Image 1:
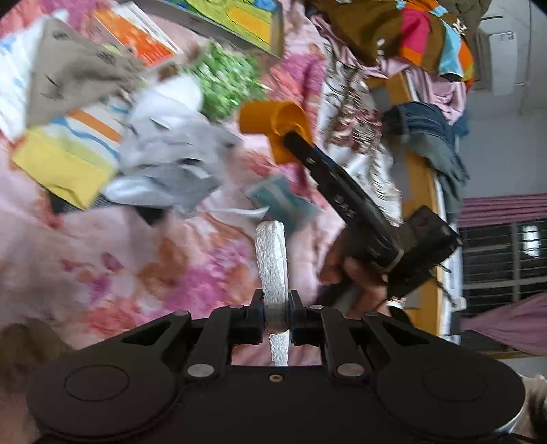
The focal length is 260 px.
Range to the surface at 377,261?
Approx. 9 in.
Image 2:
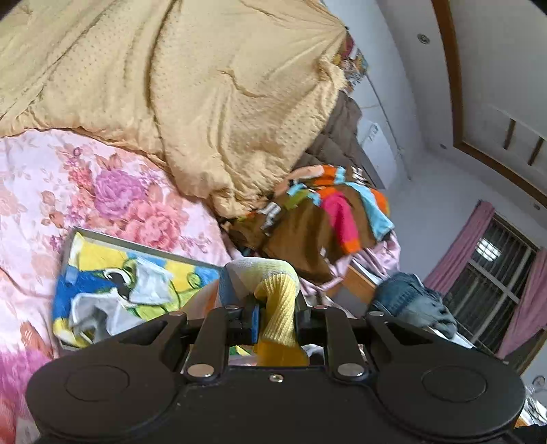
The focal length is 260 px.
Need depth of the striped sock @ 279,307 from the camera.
Approx. 5 in.
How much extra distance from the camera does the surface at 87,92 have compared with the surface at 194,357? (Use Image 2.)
Approx. 14 in.
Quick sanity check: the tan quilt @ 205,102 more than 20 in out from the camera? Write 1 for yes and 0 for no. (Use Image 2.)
1
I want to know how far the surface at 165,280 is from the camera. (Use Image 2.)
Approx. 16 in.
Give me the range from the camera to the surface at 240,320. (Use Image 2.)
Approx. 4 in.
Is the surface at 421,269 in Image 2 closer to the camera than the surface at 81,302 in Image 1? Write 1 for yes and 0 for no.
0
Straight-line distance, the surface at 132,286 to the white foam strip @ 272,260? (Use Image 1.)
Approx. 7 in.
